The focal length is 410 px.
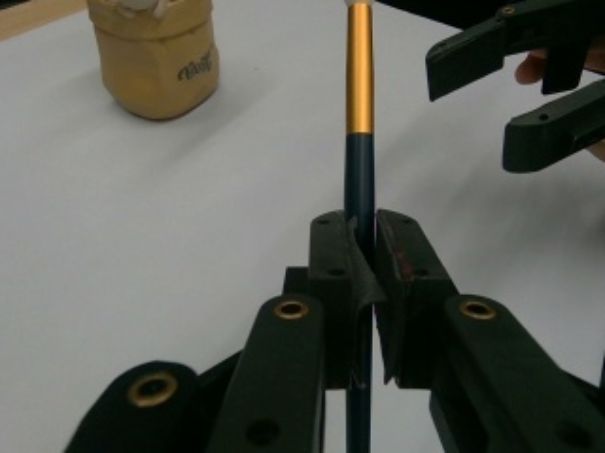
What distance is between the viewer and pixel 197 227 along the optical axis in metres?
0.25

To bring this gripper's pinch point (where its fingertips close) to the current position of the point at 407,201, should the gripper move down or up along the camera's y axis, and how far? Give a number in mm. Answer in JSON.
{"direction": "up", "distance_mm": 25}

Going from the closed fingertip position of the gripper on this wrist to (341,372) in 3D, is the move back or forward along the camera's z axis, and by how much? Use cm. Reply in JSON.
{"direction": "back", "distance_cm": 3.4}

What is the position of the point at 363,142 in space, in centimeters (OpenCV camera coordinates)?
(1.4, -1.9, 9.4)

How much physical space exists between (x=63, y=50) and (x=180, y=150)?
0.17m

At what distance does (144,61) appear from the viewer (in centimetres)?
27.0

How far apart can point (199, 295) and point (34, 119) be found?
0.20m

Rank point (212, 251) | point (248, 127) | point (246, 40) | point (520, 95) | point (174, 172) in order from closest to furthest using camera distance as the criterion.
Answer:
point (212, 251) < point (174, 172) < point (248, 127) < point (520, 95) < point (246, 40)

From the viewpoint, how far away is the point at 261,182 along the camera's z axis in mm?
274

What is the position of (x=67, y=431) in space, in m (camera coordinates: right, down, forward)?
(-0.099, 0.086, 0.175)

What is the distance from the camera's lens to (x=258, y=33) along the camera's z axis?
0.40 meters

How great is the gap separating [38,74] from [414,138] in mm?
304

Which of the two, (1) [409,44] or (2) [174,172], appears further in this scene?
(1) [409,44]

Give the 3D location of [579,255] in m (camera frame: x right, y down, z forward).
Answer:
(0.174, 0.018, 0.249)

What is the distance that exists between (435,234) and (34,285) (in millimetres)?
226

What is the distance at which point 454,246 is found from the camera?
0.25 metres

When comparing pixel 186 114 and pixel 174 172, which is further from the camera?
pixel 186 114

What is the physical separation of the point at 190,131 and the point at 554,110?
23.6 cm

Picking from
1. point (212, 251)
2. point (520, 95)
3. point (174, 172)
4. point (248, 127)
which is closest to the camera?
point (212, 251)

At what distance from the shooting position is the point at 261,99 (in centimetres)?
33.2

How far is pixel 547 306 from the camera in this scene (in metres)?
0.23

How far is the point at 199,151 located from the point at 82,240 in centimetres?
9.5

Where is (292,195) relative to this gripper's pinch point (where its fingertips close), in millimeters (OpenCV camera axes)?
(-21, -28, 155)

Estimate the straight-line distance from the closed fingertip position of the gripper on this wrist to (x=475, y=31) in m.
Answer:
0.13

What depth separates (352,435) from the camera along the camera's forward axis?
95 millimetres

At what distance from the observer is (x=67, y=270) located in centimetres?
22.4

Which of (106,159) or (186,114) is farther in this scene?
(186,114)
